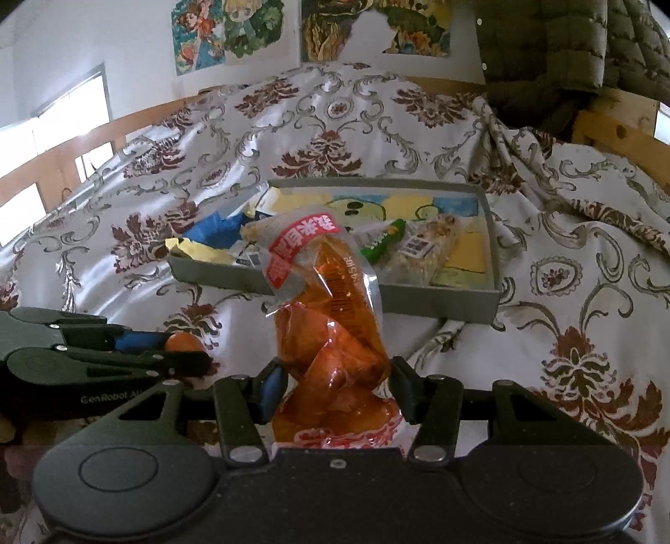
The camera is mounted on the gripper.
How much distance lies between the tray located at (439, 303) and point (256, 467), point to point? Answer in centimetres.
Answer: About 22.2 centimetres
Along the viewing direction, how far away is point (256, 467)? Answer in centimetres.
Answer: About 5.2 centimetres
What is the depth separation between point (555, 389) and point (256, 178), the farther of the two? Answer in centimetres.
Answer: About 35.7 centimetres
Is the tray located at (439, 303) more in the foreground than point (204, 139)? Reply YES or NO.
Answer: YES
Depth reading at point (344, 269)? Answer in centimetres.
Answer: About 13.8 centimetres
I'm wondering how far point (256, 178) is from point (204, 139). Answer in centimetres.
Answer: About 20.4 centimetres
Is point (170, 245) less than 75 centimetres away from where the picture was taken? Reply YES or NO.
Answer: YES
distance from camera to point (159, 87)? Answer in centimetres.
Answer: About 100.8 centimetres
